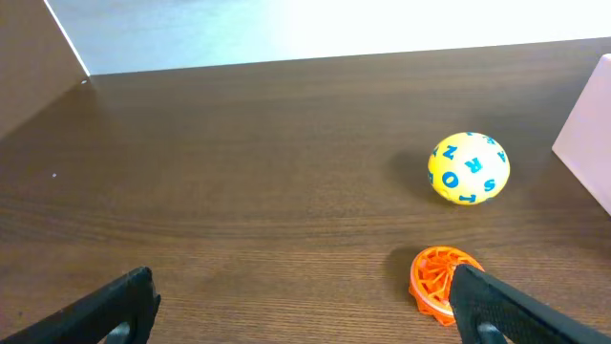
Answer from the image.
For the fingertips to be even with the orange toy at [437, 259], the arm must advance 106 mm.
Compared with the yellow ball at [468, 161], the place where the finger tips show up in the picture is lower.
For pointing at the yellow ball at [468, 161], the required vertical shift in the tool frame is down.
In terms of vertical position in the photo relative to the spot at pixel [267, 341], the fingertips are further up.
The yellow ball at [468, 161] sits 211 mm from the gripper's fingertips.
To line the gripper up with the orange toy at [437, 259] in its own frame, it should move 96 mm right and 85 mm down.
